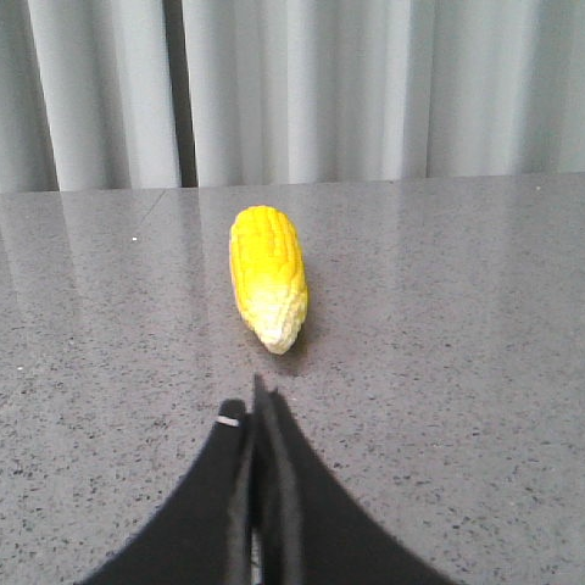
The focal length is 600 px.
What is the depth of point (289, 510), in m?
0.08
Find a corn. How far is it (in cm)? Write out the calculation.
Pixel: (271, 274)
Opposite edges: (233, 285), (305, 274)
Size in pixels = √((305 − 233)² + (285 − 274)²) = 73 px
Actual size ≈ 4.4 cm
Distance = focal length × actual size / size in pixels = 600 × 4.4 / 73 = 36.2 cm
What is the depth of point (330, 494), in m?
0.08
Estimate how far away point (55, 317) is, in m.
0.41
